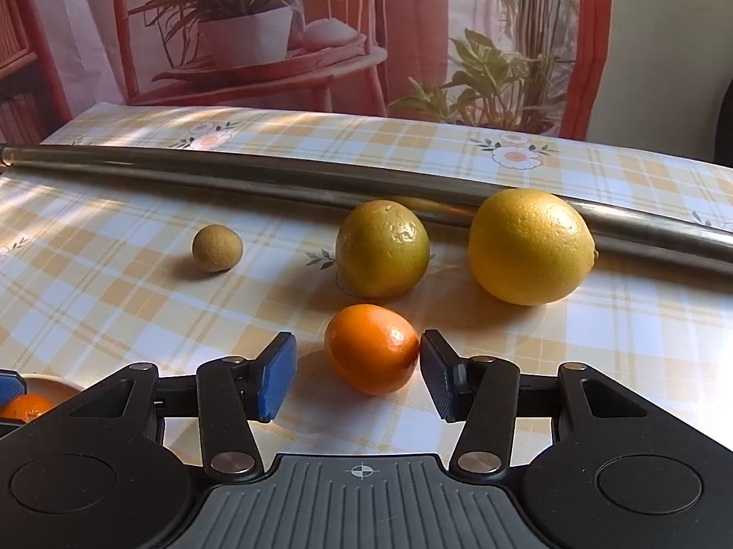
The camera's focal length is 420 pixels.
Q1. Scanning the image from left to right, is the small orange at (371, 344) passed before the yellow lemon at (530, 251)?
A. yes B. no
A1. A

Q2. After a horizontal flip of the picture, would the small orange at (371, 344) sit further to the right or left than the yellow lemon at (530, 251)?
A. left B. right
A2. B

